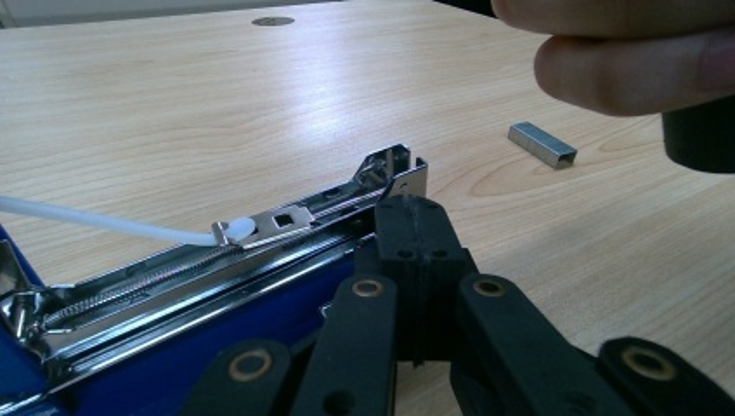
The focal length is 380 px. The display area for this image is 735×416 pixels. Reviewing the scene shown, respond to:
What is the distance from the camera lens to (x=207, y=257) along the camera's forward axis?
81mm

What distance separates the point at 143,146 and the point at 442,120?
170 mm

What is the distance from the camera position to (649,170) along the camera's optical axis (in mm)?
183

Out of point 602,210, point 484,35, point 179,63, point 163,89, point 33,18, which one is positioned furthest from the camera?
point 33,18

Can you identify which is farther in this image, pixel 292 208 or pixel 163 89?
pixel 163 89

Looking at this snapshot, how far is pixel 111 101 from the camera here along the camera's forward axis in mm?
250

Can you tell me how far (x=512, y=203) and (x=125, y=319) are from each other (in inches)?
5.66

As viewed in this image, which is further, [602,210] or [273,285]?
[602,210]

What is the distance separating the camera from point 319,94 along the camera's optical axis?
261mm

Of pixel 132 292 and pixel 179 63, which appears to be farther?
pixel 179 63

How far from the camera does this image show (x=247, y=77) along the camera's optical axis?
0.944 ft

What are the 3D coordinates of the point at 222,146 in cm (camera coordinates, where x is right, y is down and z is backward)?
(-7.8, -3.3, -20.3)

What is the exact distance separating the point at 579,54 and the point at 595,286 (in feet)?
0.291

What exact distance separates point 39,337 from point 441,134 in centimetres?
19.0

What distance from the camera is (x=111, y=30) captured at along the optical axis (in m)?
0.403

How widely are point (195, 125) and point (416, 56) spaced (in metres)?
0.201

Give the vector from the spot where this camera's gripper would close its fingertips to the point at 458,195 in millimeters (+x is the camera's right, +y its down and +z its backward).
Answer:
(31, -13, -54)

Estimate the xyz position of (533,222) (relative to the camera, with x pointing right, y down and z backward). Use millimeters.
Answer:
(67, 6, -153)

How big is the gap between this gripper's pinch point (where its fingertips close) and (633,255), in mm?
92

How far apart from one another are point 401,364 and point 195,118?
0.202m

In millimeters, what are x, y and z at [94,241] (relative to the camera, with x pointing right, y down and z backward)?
(-105, 13, -143)

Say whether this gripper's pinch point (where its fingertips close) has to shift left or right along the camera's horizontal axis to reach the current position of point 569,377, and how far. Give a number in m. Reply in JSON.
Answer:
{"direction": "right", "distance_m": 0.017}

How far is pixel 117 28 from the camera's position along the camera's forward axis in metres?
0.408

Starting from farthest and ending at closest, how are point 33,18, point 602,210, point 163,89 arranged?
point 33,18, point 163,89, point 602,210

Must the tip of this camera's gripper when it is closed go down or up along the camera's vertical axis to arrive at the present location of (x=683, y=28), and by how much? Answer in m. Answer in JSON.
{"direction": "up", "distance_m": 0.035}

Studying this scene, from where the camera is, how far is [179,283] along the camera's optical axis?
0.076 metres

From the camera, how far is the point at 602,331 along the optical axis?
0.369 feet
